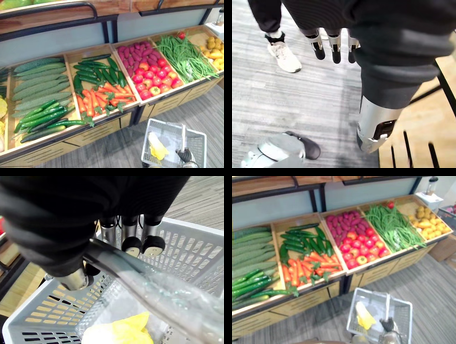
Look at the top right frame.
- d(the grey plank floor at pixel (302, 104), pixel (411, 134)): 517 millimetres
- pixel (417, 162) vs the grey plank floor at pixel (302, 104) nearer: pixel (417, 162)
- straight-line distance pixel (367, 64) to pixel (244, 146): 647 millimetres
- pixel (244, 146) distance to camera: 445 millimetres
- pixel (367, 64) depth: 66 millimetres
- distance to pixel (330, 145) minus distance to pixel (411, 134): 202 millimetres
